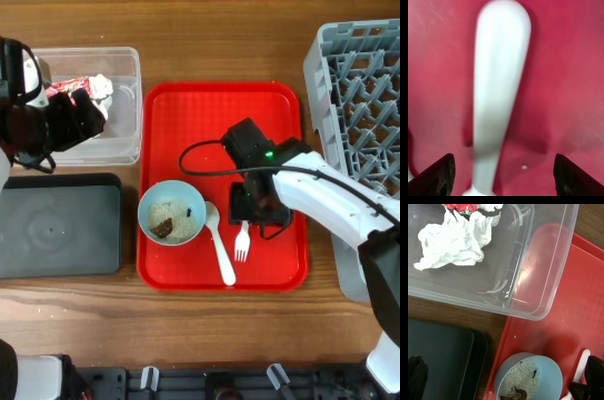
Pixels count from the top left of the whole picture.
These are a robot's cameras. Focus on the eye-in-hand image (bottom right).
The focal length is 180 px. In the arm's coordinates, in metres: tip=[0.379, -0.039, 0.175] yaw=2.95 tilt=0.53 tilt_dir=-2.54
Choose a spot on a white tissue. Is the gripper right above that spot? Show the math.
White tissue: pixel (454, 241)
Where the gripper would land: (459, 314)
Error right in the image ≈ -0.010 m
Error up in the image ≈ 0.096 m
Image right, in the arm's axes = (cos(yaw), sin(yaw)) = (cos(2.95), sin(2.95)) = (-0.982, 0.190)
Image up, in the arm's axes = (-sin(yaw), cos(yaw)) = (-0.190, -0.982)
Move = error right · image right + error up · image up = -0.010 · (-0.982, 0.190) + 0.096 · (-0.190, -0.982) = (-0.008, -0.096) m
New position = tip + move = (0.379, -0.039) + (-0.008, -0.096) = (0.371, -0.135) m
Length of the move = √((-0.008)² + (-0.096)²) = 0.096 m
Lined up (within 0.02 m)? 0.096 ≥ 0.02, so no
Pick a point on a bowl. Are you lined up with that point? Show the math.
Bowl: pixel (530, 378)
Where the gripper would land: (459, 314)
Error right in the image ≈ 0.123 m
Error up in the image ≈ -0.123 m
Image right, in the arm's axes = (cos(yaw), sin(yaw)) = (cos(2.95), sin(2.95)) = (-0.982, 0.190)
Image up, in the arm's axes = (-sin(yaw), cos(yaw)) = (-0.190, -0.982)
Move = error right · image right + error up · image up = 0.123 · (-0.982, 0.190) + (-0.123) · (-0.190, -0.982) = (-0.097, 0.144) m
New position = tip + move = (0.379, -0.039) + (-0.097, 0.144) = (0.282, 0.105) m
Length of the move = √((-0.097)² + 0.144²) = 0.174 m
Lined up (within 0.02 m)? 0.174 ≥ 0.02, so no
